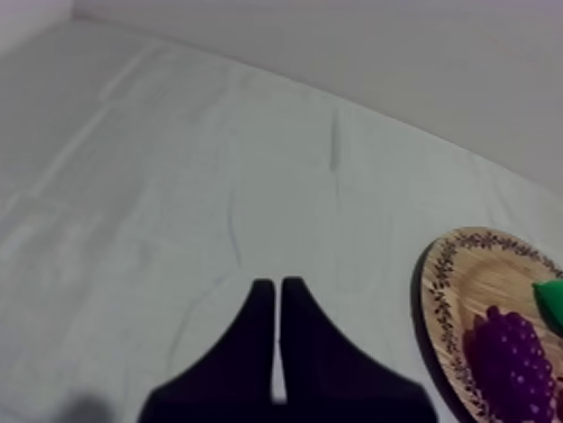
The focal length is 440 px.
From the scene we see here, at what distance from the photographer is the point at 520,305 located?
0.430 metres

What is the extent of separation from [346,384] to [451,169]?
604 millimetres

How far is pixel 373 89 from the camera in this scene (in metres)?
0.657

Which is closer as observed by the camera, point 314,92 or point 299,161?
point 299,161

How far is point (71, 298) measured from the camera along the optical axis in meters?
0.302

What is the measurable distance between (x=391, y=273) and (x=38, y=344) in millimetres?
322

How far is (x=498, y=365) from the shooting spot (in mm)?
310

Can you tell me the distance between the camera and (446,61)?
1.979 feet

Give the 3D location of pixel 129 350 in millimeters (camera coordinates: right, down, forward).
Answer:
(-109, 100, 288)

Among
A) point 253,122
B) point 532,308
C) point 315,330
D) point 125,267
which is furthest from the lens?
point 253,122

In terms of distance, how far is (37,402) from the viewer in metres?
0.237

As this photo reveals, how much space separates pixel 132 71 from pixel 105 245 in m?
0.310

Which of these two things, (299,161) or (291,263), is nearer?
(291,263)

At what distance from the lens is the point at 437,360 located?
0.339 metres

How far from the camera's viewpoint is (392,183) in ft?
1.758

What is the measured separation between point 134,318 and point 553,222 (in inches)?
25.07

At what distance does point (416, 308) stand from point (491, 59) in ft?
1.400

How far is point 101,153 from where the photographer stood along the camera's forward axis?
0.425 m

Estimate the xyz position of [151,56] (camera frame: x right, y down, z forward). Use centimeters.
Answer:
(-19.3, -23.0, 59.8)

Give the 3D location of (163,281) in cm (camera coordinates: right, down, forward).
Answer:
(-9.4, 5.6, 33.6)

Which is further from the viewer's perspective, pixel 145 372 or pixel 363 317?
pixel 363 317

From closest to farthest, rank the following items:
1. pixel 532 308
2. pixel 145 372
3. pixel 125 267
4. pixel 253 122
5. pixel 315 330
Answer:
1. pixel 315 330
2. pixel 145 372
3. pixel 125 267
4. pixel 532 308
5. pixel 253 122

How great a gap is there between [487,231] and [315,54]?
0.364 meters
